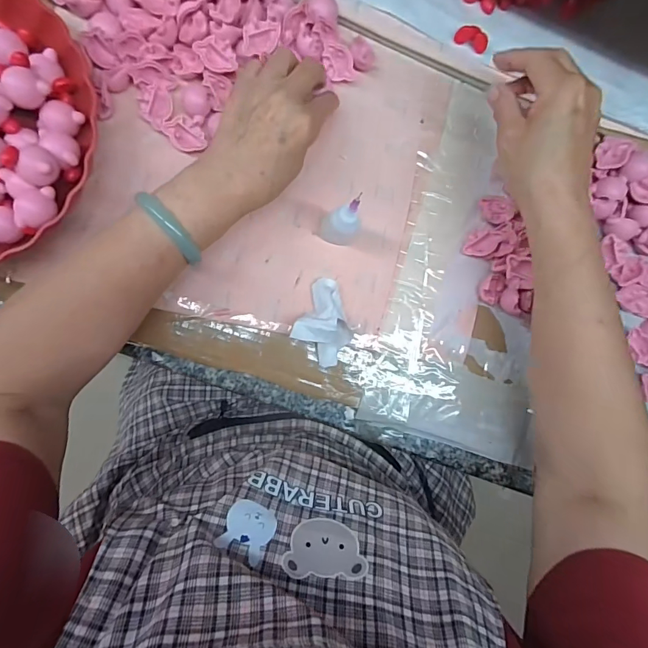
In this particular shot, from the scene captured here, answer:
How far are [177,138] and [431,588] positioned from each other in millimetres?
399

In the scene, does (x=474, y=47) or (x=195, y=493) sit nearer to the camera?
(x=195, y=493)

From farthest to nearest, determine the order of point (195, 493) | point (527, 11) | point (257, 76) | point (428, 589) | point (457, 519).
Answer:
point (457, 519), point (527, 11), point (257, 76), point (195, 493), point (428, 589)

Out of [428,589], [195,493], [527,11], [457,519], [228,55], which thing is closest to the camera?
[428,589]

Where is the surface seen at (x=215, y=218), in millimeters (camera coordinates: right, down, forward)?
(-83, -81, 319)

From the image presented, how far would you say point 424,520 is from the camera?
0.303m

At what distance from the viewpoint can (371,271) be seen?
400 millimetres

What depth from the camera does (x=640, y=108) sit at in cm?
41.2

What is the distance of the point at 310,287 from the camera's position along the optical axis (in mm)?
389

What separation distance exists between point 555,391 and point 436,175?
0.229m

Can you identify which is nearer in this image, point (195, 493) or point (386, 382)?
point (195, 493)

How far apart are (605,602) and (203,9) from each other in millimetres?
529

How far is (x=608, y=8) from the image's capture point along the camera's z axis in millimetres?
413

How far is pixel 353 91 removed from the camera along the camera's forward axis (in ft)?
1.318

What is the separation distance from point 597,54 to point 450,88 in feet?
0.492

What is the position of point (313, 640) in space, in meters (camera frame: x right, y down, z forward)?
(-0.004, 0.141, 0.186)

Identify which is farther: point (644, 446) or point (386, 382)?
point (386, 382)

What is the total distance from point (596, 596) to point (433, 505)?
226mm

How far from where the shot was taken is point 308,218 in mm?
391

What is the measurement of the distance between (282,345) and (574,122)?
283mm

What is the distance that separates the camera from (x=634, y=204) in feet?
1.359

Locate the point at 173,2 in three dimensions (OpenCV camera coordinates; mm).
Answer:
(-133, -285, 370)

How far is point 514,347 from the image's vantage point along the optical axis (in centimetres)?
41.5
